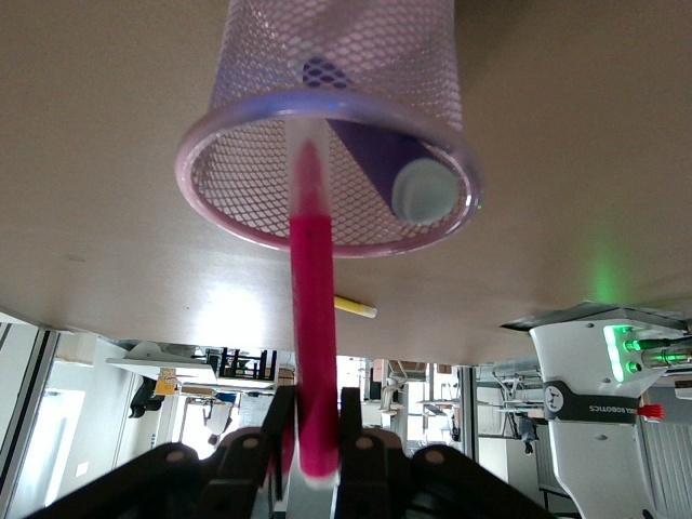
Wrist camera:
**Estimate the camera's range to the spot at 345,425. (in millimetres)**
It's 130 millimetres away.

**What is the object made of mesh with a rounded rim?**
It is a mesh pen holder.

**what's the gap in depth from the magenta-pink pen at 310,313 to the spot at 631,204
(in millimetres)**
169 millimetres behind.

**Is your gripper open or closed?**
Your gripper is closed around an object.

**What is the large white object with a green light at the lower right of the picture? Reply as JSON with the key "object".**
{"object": "robot arm"}

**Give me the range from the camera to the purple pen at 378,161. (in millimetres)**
The purple pen at 378,161 sits about 108 millimetres away.

